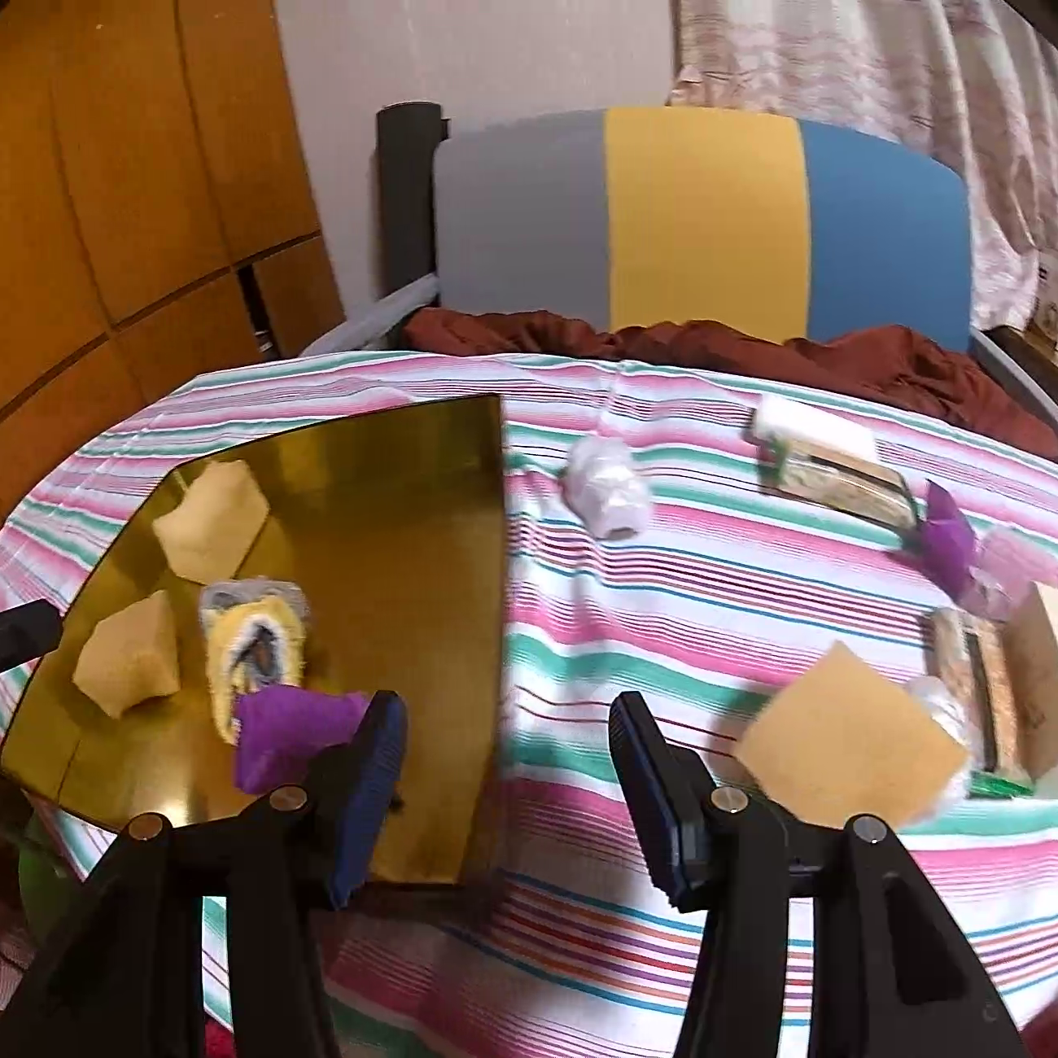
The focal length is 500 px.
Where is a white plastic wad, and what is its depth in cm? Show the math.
Location: (607, 487)
Opposite edges: (568, 507), (637, 472)
Span in the image = √((637 - 568)² + (507 - 472)²) = 77 px
True span ≈ 4.4 cm
Distance from the camera = focal length · true span / span in the image = 500 · 4.4 / 77 = 28.6 cm
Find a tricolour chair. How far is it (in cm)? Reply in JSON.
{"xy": [705, 219], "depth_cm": 69.1}
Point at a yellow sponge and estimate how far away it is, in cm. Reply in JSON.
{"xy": [848, 752], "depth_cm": 12.9}
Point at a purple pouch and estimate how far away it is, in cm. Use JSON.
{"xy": [290, 728], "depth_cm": 16.6}
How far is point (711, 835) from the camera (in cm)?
7.0
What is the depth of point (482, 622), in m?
0.24
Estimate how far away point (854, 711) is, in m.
0.14
